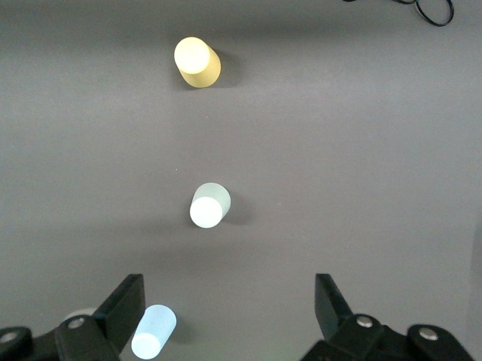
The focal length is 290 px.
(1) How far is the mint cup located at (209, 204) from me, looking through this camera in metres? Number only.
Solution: 0.502
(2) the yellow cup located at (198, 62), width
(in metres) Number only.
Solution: 0.065
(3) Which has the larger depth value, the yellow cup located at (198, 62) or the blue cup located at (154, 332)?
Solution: blue cup
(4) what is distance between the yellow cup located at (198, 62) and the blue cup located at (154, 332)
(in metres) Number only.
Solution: 0.503
